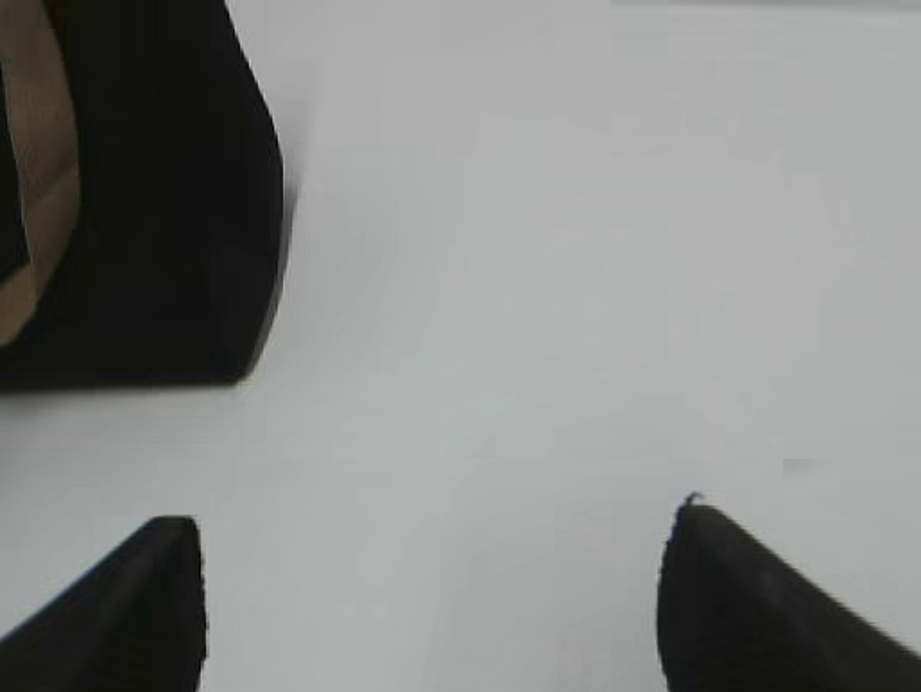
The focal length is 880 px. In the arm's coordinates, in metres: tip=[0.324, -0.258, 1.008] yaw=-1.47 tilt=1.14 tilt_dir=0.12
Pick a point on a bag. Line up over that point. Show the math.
Bag: at (135, 216)
Spot straight below the gripper: below the image
Error right in the image ≈ -0.125 m
Error up in the image ≈ 0.239 m
Image right, in the arm's axes = (cos(yaw), sin(yaw)) = (cos(-1.47), sin(-1.47)) = (0.101, -0.995)
Image up, in the arm's axes = (-sin(yaw), cos(yaw)) = (0.995, 0.101)
Move = error right * image right + error up * image up = -0.125 * (0.101, -0.995) + 0.239 * (0.995, 0.101) = (0.225, 0.149) m
Goal = tip + move = (0.324, -0.258) + (0.225, 0.149) = (0.549, -0.109) m
Length of the move = sqrt(0.225^2 + 0.149^2) = 0.270 m
Lined up before moving (within 0.02 m)? 0.270 >= 0.02, so no
